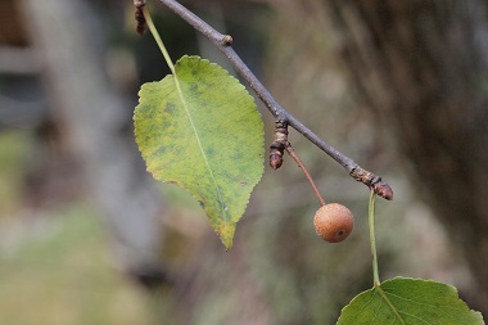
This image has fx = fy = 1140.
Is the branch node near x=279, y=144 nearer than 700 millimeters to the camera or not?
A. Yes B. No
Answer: A. Yes
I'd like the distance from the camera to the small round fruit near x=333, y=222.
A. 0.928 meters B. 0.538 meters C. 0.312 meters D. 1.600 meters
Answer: C. 0.312 meters
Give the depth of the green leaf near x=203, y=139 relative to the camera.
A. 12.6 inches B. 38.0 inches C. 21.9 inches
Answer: A. 12.6 inches
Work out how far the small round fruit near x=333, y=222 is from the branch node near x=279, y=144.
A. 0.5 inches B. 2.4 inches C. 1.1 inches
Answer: C. 1.1 inches
